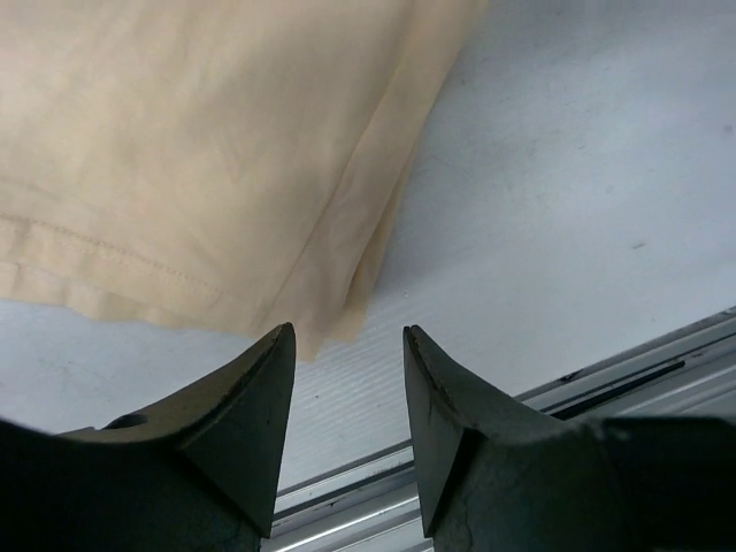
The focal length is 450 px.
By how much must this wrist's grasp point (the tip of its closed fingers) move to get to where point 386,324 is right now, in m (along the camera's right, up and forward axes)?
(0.015, -0.004, 0.052)

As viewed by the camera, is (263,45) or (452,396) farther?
(263,45)

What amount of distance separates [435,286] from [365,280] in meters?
0.031

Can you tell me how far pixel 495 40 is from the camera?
6.36 inches

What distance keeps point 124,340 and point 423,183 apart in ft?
0.459

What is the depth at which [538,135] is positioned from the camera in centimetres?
17.7

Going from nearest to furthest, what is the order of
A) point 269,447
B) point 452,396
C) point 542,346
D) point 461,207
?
point 452,396 < point 269,447 < point 461,207 < point 542,346

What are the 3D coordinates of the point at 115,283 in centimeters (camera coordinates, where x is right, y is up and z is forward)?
(-9.9, -0.3, 17.8)

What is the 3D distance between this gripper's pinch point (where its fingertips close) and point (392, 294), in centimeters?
5.1

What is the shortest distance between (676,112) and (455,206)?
0.097 m

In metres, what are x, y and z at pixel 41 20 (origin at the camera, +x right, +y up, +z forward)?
(-0.102, 0.081, 0.142)

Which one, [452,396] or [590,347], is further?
[590,347]

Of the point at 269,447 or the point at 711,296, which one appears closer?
the point at 269,447

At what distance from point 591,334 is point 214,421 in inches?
7.84

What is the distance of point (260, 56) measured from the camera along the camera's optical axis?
6.06 inches

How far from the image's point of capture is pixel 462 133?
173mm

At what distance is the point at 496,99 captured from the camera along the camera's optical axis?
0.557 ft

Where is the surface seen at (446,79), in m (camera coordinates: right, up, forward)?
(0.030, 0.072, 0.165)

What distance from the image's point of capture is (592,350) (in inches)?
8.82

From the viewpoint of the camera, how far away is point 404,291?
0.643 ft

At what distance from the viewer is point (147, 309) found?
184mm

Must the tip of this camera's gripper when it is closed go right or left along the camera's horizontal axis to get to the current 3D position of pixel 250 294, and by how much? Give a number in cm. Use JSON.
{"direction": "left", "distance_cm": 4.3}

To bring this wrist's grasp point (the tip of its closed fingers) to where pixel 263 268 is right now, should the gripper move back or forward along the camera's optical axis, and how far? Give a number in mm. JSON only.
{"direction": "forward", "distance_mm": 34}

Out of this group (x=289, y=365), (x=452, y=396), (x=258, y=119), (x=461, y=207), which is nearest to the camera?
(x=452, y=396)

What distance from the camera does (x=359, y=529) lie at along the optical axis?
25.4 cm

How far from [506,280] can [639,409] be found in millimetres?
125

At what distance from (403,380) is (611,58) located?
0.519ft
